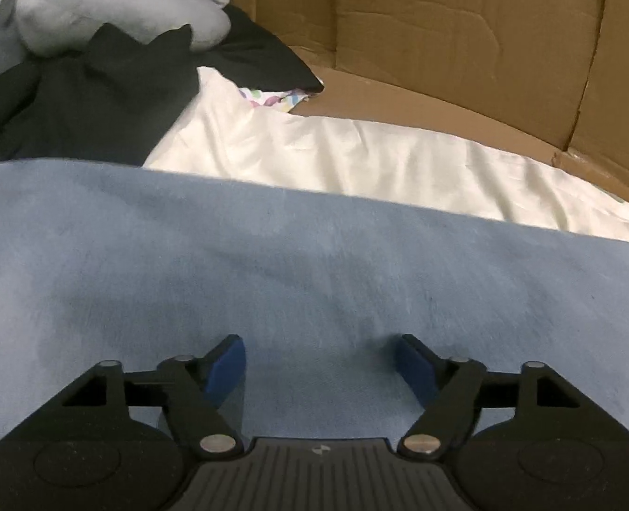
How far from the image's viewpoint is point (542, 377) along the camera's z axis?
7.3 centimetres

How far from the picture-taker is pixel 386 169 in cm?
23.3

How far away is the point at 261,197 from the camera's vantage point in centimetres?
18.0

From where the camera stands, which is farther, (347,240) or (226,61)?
(226,61)

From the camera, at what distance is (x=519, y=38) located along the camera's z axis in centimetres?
23.6

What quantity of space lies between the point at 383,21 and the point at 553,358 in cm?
35.5

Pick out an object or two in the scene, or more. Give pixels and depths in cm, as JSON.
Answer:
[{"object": "bed", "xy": [373, 164], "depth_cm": 23.6}]

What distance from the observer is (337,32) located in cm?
35.7

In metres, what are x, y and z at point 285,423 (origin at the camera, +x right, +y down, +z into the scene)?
(-0.012, 0.071, 0.135)

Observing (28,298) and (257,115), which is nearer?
(28,298)

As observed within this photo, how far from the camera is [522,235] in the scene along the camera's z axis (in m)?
0.18

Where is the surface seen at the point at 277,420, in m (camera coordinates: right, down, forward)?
(-0.016, 0.070, 0.136)

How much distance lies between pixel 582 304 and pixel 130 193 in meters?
0.27

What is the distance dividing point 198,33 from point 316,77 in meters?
0.16

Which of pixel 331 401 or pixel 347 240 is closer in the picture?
pixel 331 401

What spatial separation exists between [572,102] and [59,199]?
16.78 inches

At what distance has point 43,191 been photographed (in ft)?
0.58

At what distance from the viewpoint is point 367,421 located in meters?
0.13
